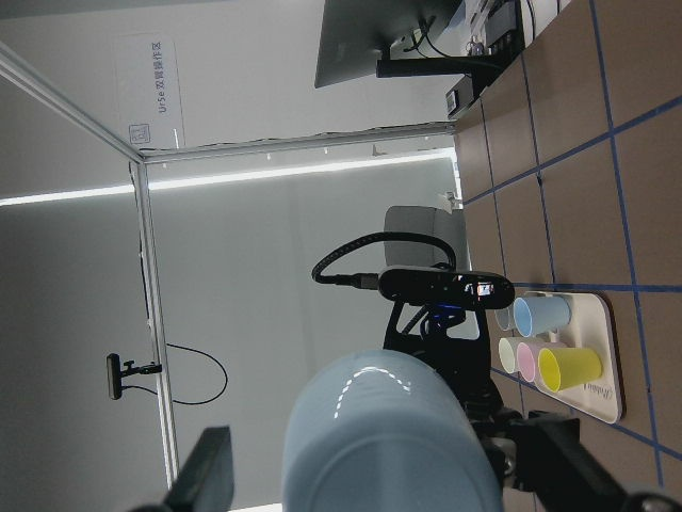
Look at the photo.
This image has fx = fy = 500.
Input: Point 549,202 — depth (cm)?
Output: 96.8 centimetres.
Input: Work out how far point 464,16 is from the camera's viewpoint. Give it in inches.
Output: 53.7 inches.
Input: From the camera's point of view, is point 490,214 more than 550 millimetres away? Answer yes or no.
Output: Yes.
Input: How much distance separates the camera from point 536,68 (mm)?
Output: 955 millimetres.
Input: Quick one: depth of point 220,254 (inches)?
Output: 92.9 inches.
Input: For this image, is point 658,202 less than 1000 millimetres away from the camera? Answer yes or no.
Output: Yes.
